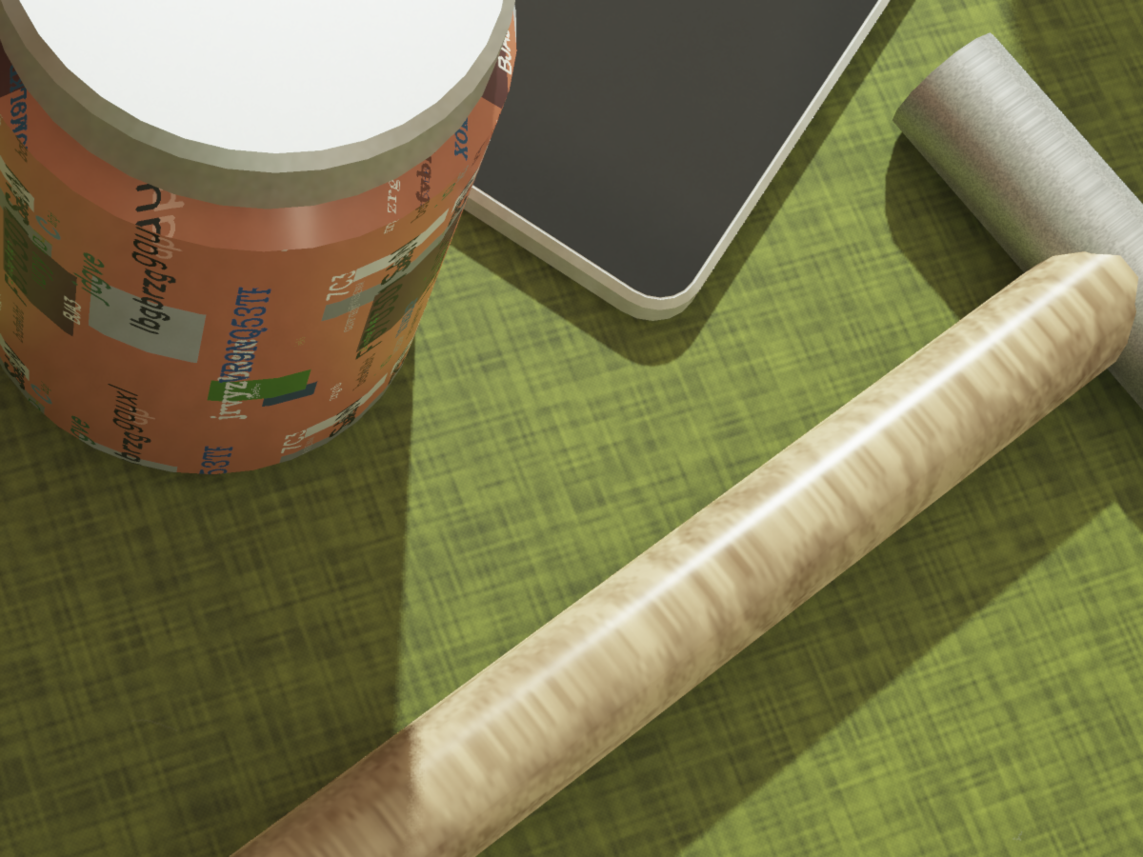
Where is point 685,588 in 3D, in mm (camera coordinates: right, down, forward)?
(20, 28, 416)

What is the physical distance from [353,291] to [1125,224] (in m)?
0.17

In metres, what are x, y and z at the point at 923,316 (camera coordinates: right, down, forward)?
(0.071, -0.023, 0.478)

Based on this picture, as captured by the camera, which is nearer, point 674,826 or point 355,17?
point 355,17

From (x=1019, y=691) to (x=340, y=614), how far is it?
0.13 m

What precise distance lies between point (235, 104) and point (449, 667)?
135 mm

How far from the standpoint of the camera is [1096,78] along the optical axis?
1.675 feet

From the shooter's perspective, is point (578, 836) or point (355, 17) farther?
point (578, 836)

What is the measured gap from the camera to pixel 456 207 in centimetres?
37.5

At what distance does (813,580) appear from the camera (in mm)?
429

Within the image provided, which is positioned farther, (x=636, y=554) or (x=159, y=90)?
(x=636, y=554)

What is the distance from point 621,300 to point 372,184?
0.403 feet

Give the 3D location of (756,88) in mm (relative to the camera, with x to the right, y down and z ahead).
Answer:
(38, -69, 480)

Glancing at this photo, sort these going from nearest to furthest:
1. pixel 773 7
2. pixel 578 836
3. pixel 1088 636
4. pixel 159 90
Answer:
1. pixel 159 90
2. pixel 578 836
3. pixel 1088 636
4. pixel 773 7

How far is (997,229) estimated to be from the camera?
47.6 cm

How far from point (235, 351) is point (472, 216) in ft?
0.32

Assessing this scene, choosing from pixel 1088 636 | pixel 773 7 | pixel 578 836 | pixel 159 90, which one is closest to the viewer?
pixel 159 90

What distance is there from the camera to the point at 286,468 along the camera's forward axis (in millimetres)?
436

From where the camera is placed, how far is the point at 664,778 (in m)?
0.43

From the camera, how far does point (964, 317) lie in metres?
0.46

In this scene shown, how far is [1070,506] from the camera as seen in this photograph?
469mm

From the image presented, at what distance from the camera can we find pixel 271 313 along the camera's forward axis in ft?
1.20

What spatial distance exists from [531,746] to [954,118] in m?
0.16
